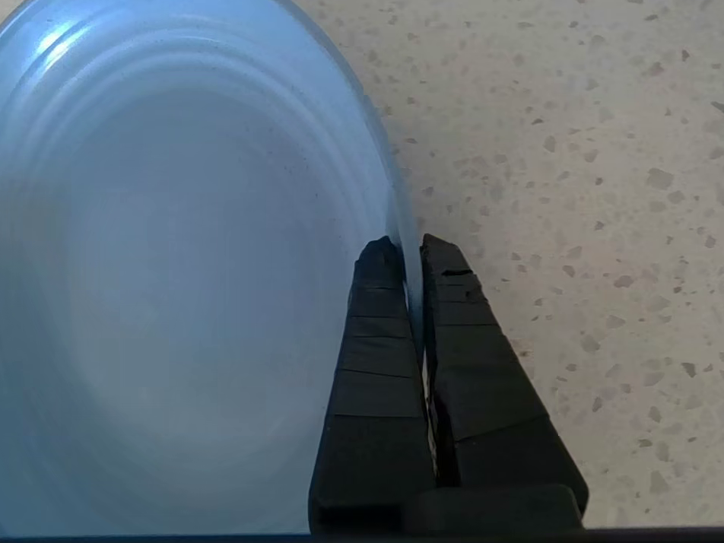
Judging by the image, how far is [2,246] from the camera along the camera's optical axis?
191 mm

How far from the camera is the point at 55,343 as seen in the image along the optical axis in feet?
0.621

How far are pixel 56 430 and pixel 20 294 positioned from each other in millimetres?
54

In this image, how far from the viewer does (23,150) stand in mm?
186

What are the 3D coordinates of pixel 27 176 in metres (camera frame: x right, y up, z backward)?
(-0.128, 0.036, -0.188)

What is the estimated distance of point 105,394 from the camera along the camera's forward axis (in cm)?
18.4

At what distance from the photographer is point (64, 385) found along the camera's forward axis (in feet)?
0.617

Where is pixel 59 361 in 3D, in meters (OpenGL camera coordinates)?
(-0.116, -0.035, -0.189)

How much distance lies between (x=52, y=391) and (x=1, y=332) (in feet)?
0.102

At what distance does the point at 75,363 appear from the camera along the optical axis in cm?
18.8

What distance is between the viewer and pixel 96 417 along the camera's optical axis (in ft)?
0.604

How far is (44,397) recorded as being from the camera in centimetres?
18.8

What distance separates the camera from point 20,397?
188 millimetres

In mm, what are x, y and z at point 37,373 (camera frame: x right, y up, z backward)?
(-125, -40, -189)
